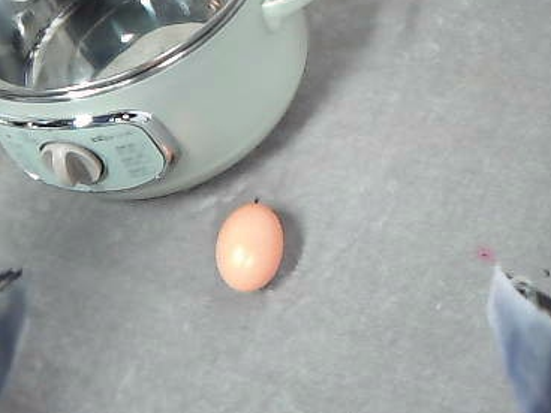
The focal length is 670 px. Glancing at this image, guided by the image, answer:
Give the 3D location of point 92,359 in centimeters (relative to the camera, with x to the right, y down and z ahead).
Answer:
(-11.8, 9.9, 44.5)

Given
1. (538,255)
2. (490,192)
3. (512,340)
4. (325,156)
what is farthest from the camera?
(325,156)

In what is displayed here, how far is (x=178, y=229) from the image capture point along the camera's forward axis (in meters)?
0.479

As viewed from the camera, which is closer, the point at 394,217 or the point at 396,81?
the point at 394,217

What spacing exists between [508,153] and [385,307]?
13.4 cm

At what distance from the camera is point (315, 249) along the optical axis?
1.471 feet

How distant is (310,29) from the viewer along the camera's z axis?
54.3 centimetres

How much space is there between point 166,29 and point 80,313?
9.07 inches

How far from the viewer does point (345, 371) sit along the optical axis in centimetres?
40.6

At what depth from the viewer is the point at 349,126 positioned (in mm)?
489

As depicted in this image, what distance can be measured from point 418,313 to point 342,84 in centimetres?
18.8

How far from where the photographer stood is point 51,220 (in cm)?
50.7

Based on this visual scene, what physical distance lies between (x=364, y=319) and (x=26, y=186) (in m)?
0.285

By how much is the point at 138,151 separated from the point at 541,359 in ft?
1.072

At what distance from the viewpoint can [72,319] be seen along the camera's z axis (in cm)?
46.3

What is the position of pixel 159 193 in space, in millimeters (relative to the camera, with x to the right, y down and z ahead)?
(-79, -9, 462)

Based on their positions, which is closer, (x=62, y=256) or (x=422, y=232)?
(x=422, y=232)

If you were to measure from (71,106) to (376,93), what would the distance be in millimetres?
225

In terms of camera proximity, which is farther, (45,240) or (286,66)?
(45,240)

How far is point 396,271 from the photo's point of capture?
42.8 cm

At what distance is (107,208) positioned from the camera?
19.71 inches

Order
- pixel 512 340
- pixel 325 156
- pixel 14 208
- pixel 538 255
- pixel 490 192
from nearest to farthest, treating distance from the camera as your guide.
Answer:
pixel 512 340, pixel 538 255, pixel 490 192, pixel 325 156, pixel 14 208

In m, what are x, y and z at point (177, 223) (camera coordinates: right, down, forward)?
(-0.070, 0.012, 0.482)
